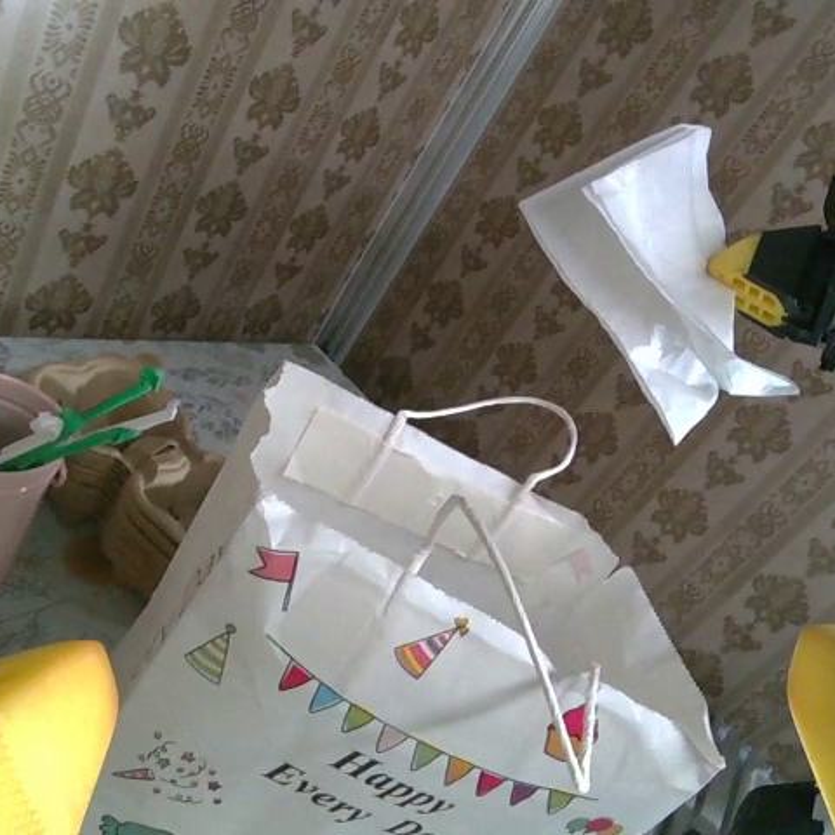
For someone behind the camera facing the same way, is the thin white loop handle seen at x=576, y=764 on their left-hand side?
No

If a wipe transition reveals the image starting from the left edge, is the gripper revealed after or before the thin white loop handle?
Before

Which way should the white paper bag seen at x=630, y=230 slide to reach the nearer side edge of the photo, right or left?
Right

